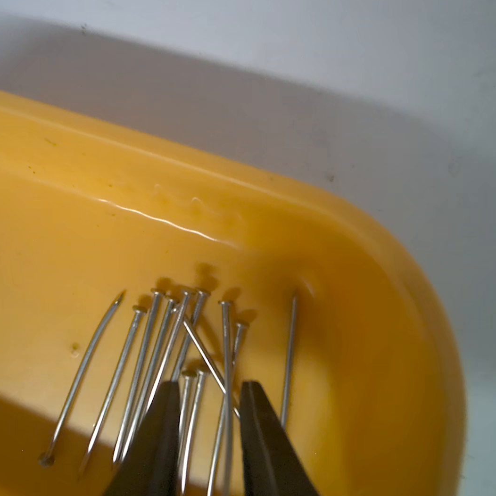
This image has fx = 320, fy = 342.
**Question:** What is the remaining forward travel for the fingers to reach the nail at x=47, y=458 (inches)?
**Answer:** About 0.7 in.

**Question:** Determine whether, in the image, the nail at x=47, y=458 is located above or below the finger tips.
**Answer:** Below.

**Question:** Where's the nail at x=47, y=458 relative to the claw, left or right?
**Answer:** Left.

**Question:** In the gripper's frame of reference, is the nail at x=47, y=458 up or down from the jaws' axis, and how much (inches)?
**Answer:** Down by 2.5 in.

